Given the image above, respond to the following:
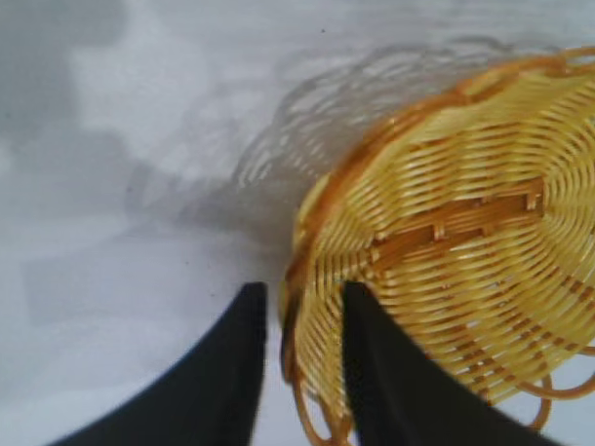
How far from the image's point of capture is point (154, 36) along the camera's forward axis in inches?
5.56

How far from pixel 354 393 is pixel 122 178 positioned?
0.090 m

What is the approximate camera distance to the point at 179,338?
0.173 metres

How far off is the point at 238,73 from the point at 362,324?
9.1cm

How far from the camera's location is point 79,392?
0.164 meters

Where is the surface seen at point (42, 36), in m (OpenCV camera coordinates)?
(-0.066, -0.048, 0.131)

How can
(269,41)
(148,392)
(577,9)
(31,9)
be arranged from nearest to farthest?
(148,392)
(31,9)
(269,41)
(577,9)

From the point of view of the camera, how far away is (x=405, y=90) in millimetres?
170

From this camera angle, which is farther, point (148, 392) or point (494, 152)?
point (494, 152)

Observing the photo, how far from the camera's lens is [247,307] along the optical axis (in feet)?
0.349

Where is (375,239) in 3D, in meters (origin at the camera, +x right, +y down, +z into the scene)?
(0.025, 0.005, 0.162)

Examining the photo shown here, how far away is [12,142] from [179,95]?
0.046 meters

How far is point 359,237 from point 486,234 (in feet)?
0.171

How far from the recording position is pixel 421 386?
79mm

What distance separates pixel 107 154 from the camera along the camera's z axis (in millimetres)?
146

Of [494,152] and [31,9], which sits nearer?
[31,9]

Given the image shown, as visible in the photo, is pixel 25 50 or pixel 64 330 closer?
pixel 25 50

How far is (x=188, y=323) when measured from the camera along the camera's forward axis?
173mm

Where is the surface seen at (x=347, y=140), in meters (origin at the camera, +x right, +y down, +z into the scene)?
(0.017, -0.028, 0.171)

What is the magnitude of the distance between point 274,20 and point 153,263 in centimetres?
8.4

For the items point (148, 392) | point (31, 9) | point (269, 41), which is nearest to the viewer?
point (148, 392)

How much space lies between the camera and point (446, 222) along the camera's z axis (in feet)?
0.557

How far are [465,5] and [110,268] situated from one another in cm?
14.3
